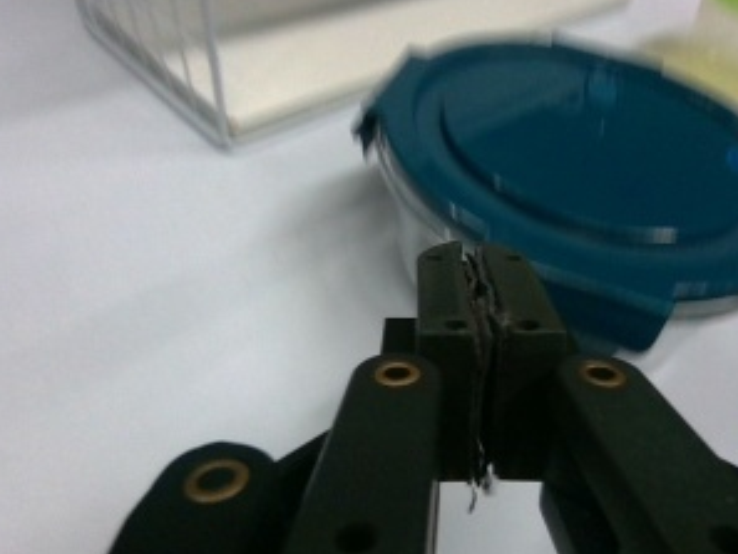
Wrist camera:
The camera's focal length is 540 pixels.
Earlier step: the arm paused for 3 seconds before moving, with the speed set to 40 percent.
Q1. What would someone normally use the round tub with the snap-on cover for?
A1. Storing food

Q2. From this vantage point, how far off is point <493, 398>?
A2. 0.080 meters

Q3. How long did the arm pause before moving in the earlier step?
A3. 3 seconds

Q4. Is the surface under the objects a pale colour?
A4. Yes, it is.

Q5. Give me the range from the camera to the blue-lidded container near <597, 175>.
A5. 0.163 meters

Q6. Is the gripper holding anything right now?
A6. No, its jaws are closed together with no object visible between them.

